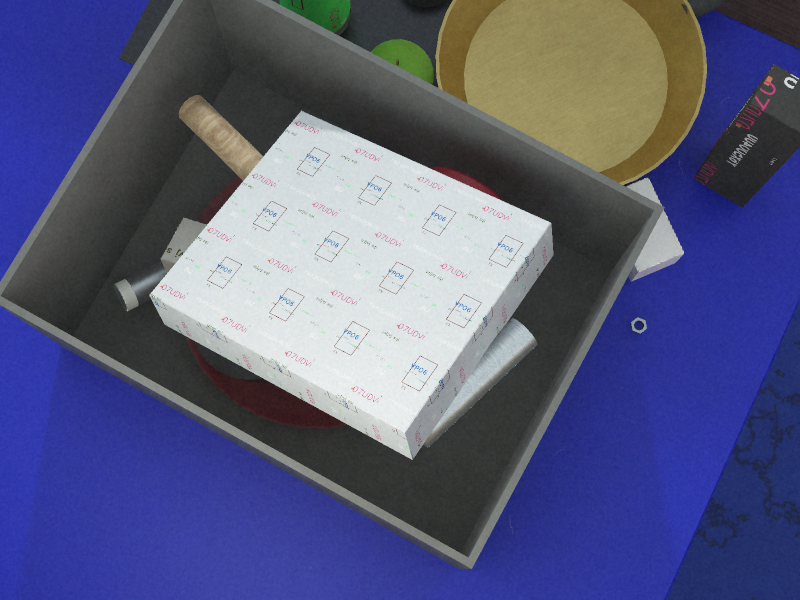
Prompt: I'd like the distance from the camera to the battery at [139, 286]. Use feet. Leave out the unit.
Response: 4.0

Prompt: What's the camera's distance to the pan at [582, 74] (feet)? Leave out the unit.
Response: 4.2

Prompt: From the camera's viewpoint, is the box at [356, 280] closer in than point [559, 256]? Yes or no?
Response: Yes.

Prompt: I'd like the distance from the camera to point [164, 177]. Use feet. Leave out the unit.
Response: 4.1

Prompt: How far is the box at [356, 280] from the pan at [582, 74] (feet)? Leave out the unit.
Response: 1.3

